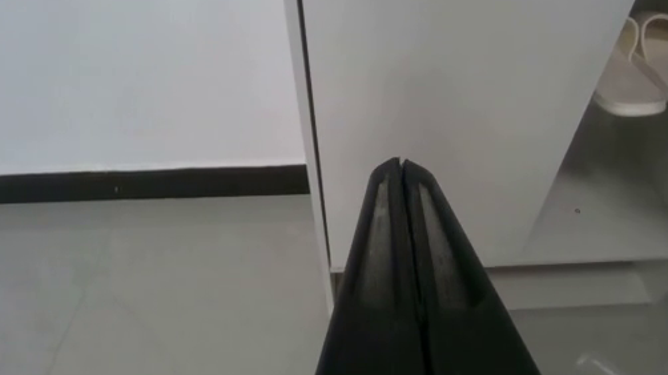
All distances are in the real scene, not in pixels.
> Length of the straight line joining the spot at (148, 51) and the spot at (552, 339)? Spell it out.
sixty-eight centimetres
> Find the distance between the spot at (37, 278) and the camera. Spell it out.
sixty-nine centimetres
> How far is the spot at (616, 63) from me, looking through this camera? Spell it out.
forty-four centimetres
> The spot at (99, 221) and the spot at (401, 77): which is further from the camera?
the spot at (99, 221)
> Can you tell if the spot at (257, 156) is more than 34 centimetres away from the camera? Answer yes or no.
yes
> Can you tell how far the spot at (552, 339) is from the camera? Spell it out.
fifty-nine centimetres
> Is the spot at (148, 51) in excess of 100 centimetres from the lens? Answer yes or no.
no
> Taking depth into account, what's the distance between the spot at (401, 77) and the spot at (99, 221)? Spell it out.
sixty-three centimetres
